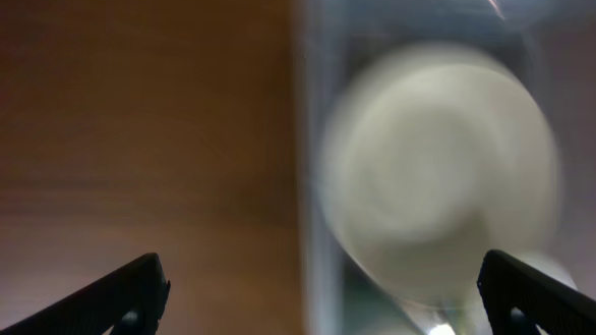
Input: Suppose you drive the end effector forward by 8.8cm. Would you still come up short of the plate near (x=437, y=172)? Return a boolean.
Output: true
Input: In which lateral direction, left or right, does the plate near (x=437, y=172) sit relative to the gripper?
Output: Right, as far as I can tell.
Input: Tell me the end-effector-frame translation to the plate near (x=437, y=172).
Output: It's 10.7cm right, 8.5cm down and 20.6cm forward.
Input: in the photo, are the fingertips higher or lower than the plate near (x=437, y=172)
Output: In the photo, the fingertips appear lower than the plate near (x=437, y=172).
